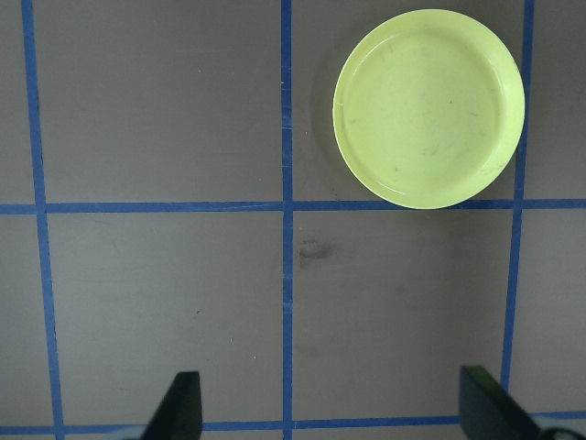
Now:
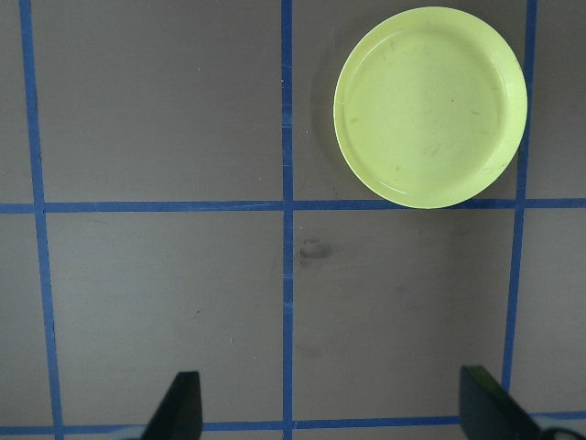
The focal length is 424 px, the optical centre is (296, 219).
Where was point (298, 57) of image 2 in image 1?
[298, 59]
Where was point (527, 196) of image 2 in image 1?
[525, 197]
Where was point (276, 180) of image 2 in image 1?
[276, 180]
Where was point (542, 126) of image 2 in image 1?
[540, 127]
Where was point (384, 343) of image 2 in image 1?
[383, 343]
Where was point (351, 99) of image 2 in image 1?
[350, 100]
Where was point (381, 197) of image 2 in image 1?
[380, 198]
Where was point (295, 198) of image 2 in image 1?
[294, 199]
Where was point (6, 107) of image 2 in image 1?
[8, 109]
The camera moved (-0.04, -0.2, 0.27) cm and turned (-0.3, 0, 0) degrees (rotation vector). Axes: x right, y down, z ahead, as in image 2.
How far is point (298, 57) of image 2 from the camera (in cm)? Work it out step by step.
In image 1: (298, 59)
Lens distortion: small
Corrected for the turn = (298, 59) rotated by (0.3, 0, 0) degrees = (298, 56)
Parallax in y = 56 - 57 = -1 px, too small to triangulate
Depth ≈ 40.5 cm
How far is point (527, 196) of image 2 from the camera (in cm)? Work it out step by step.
In image 1: (525, 197)
Lens distortion: small
Corrected for the turn = (525, 197) rotated by (0.3, 0, 0) degrees = (525, 195)
Parallax in x = 525 - 527 = -2 px, too small to triangulate
Depth ≈ 43.3 cm
